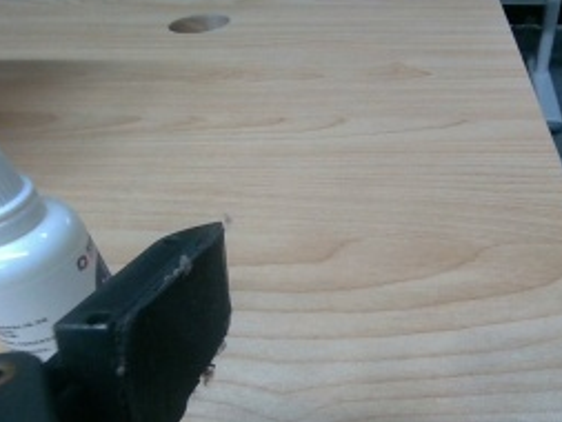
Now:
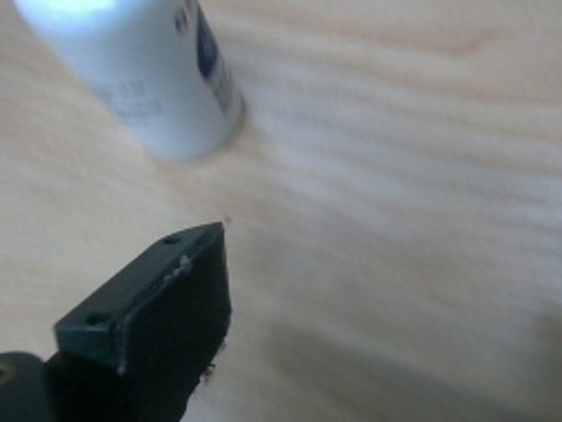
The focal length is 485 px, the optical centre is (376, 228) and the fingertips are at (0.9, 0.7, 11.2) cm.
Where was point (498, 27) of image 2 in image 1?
[348, 239]
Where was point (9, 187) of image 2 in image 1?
out of view
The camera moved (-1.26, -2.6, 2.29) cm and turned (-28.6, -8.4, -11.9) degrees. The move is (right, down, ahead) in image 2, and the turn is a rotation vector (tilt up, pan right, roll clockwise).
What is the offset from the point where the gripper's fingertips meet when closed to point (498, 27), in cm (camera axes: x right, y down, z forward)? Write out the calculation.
Same point in image 1: (348, 239)
Lens distortion: small
Corrected for the turn = (348, 239) rotated by (28.6, 8.4, 11.9) degrees = (447, -20)
Parallax in x = 447 − 498 = -51 px
Pixels from centre = 447 − 376 = 71 px
Depth = (focal length × move right − pixels from centre × move ahead) / parallax = (485 × (-1.26) − 71 × 2.29) / (-51) = (-611.1 − 162.59) / (-51) = -773.69 / (-51) = 15.2 cm
Right of the camera = (x − centre x) × depth / focal length = (498 − 376) × 15.2 / 485 = 3.8 cm
Down from the camera = (y − centre y) × depth / focal length = (27 − 228) × 15.2 / 485 = -6.3 cm
Offset = (right, down, depth) − fingertips = (3.8, -6.3, 15.2) − (0.9, 0.7, 11.2) = (2.9, -7.0, 4.0) cm
If I closed now, would that point be between the fingertips? no
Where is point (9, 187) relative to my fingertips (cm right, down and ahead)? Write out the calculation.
Same point in image 1: out of view, so can't triangulate
Estimated depth ≈ 13.0 cm
Right of the camera ≈ -10.0 cm
Down from the camera ≈ -1.1 cm
Offset = (right, down, depth) − fingertips = (-10.0, -1.1, 13.0) − (0.9, 0.7, 11.2) = (-10.9, -1.8, 1.8) cm
If I closed now, would that point be between the fingertips? no
